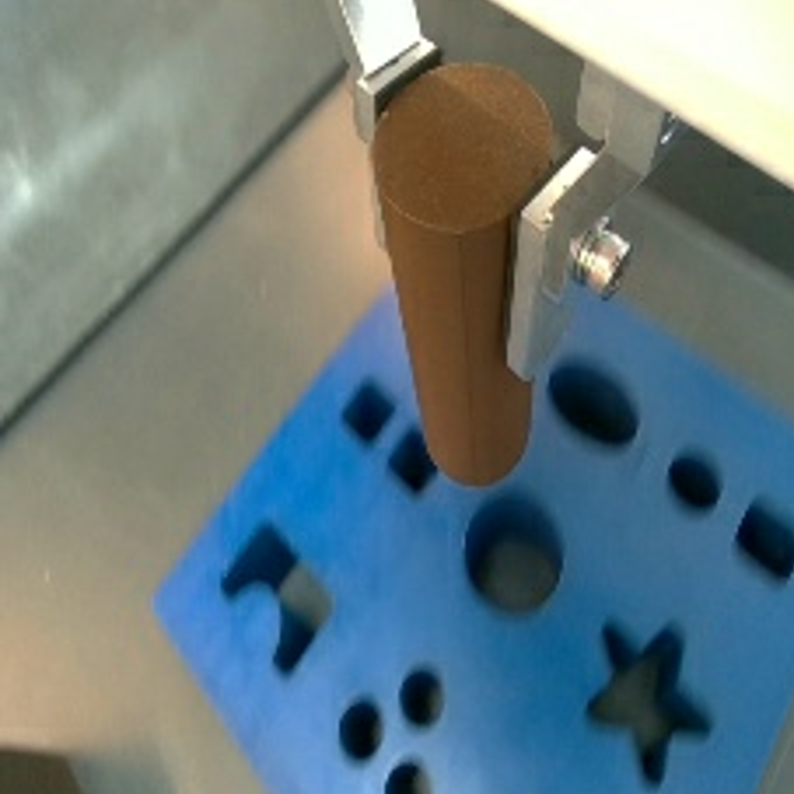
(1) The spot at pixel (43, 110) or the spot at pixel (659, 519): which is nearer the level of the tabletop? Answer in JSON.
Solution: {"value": "spot at pixel (659, 519)"}
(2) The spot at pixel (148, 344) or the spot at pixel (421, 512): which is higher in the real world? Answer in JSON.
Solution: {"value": "spot at pixel (421, 512)"}
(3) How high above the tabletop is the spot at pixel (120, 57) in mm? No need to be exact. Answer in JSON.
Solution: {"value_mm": 70}
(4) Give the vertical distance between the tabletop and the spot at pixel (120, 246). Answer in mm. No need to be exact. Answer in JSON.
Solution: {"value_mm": 18}
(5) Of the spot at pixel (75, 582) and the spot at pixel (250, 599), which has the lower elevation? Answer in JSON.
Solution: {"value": "spot at pixel (75, 582)"}
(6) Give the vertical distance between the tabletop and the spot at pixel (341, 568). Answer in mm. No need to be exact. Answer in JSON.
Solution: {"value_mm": 50}
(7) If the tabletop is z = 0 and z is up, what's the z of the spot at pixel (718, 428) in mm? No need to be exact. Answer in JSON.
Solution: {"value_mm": 50}
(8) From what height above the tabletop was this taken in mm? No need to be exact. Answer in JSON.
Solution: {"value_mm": 286}
